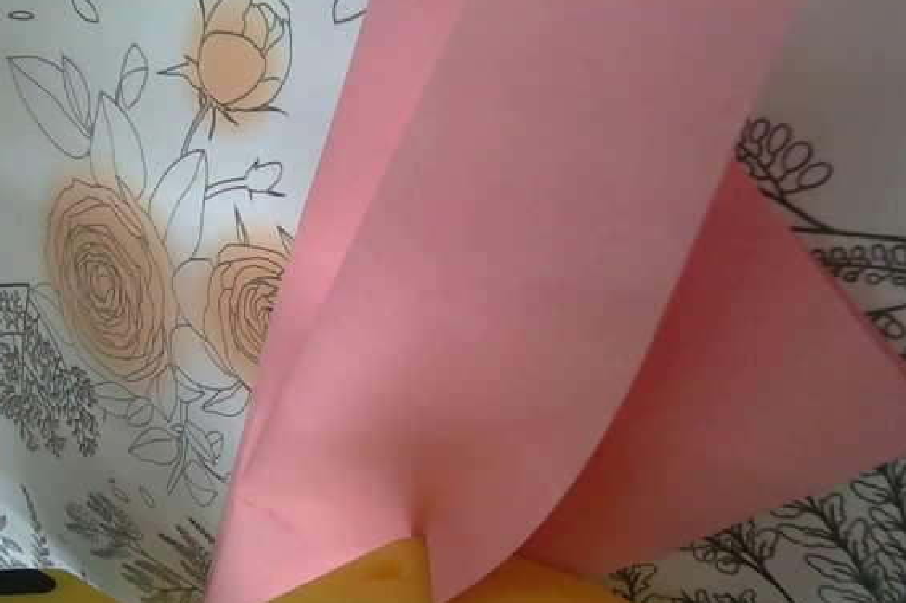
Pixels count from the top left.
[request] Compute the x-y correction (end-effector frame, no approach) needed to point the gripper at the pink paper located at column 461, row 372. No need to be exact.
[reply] Right 0 cm; up 4 cm
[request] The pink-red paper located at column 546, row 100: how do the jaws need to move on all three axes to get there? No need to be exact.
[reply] Right 1 cm; up 7 cm; back 0 cm
